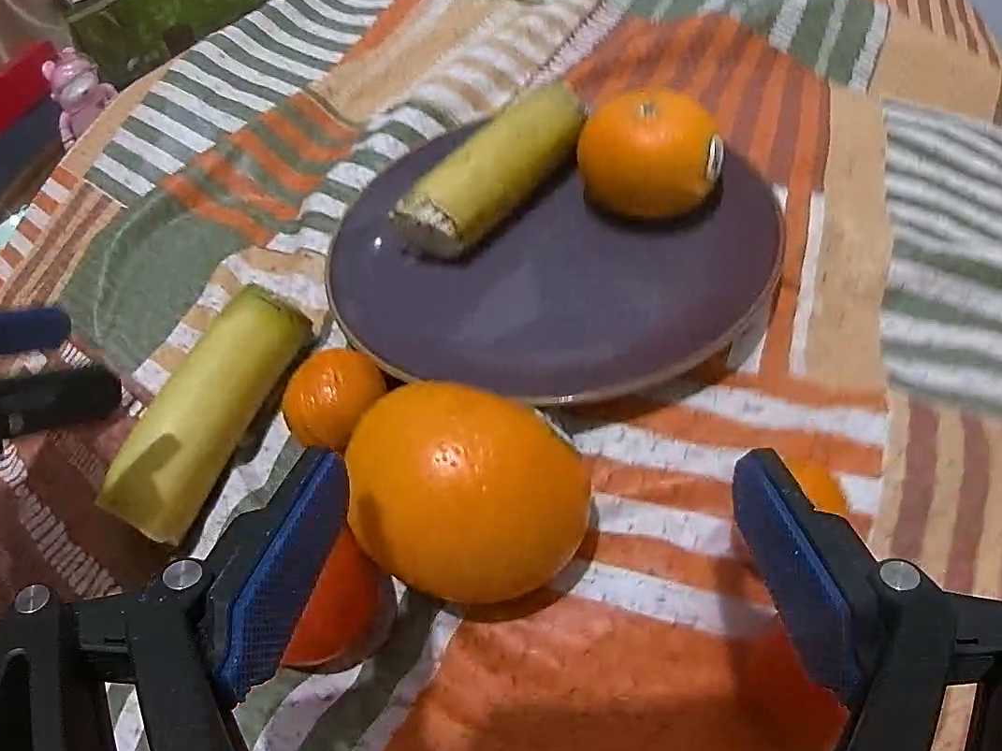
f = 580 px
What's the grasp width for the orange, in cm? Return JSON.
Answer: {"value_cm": 6.3}
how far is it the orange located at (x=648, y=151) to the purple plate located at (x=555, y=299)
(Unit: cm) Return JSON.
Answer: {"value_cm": 7.1}
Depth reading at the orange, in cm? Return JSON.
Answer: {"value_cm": 22.5}
